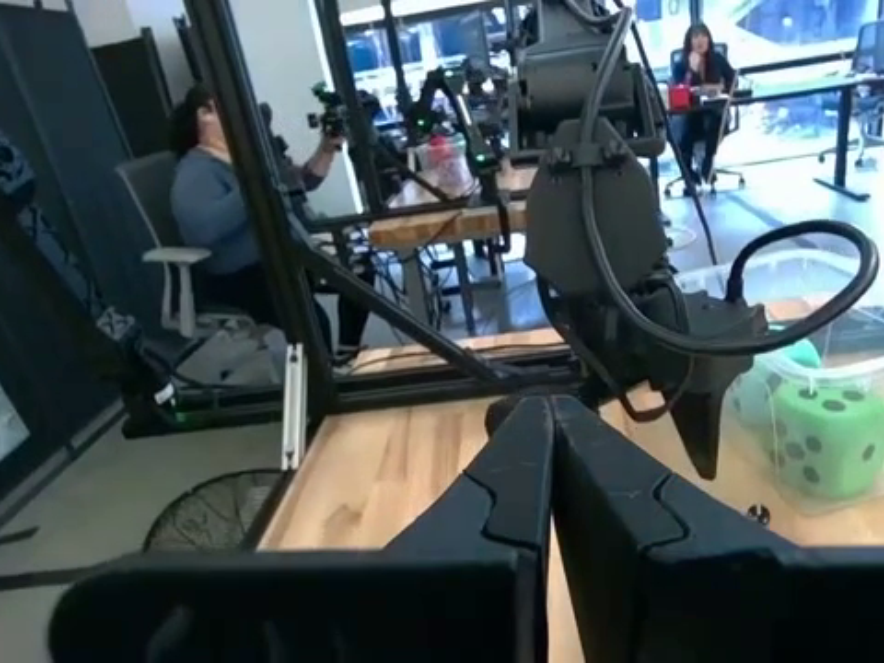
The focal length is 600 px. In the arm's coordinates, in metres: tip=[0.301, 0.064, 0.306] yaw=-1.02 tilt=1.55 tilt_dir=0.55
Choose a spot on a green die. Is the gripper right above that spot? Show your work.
Green die: at (833, 422)
Going straight down, the gripper lands: below the image
Offset right in the image: about 0.207 m
Offset up in the image: about 0.307 m
Image right, in the arm's axes = (cos(yaw), sin(yaw)) = (cos(-1.02), sin(-1.02)) = (0.523, -0.852)
Image up, in the arm's axes = (-sin(yaw), cos(yaw)) = (0.852, 0.523)
Move = offset right * image right + offset up * image up = 0.207 * (0.523, -0.852) + 0.307 * (0.852, 0.523) = (0.370, -0.016) m
Goal = tip + move = (0.301, 0.064) + (0.370, -0.016) = (0.671, 0.048) m
Length of the move = sqrt(0.370^2 + (-0.016)^2) = 0.370 m
Lined up (within 0.02 m)? 0.370 >= 0.02, so no
